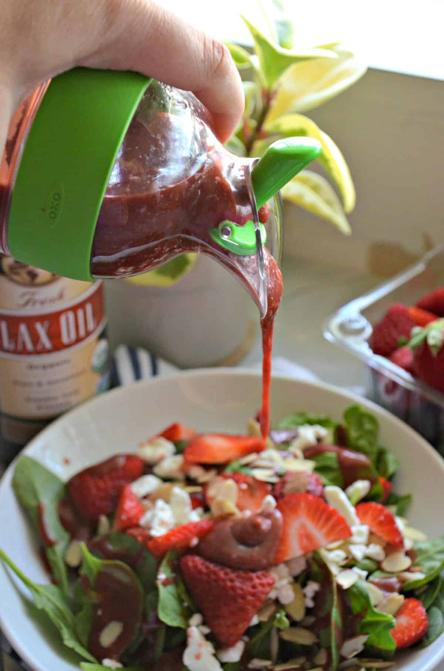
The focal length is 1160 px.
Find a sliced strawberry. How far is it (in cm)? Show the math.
Pixel: (225, 596)
Edges: (182, 557), (251, 619)
Span in pixels = sqrt((251 - 182)^2 + (619 - 557)^2) = 93 px
Actual span: about 3.1 cm
Distance from the camera = focal length * actual span / span in pixels = 1160 * 3.1 / 93 = 38.7 cm
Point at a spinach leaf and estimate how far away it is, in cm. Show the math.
Pixel: (44, 510)
Edges: (24, 454), (67, 592)
Span in pixels = sqrt((67 - 24)^2 + (592 - 454)^2) = 145 px
Actual span: about 5.3 cm
Distance from the camera = focal length * actual span / span in pixels = 1160 * 5.3 / 145 = 42.4 cm
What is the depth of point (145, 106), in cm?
29.7
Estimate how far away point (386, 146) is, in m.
0.558
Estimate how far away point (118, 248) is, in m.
0.298
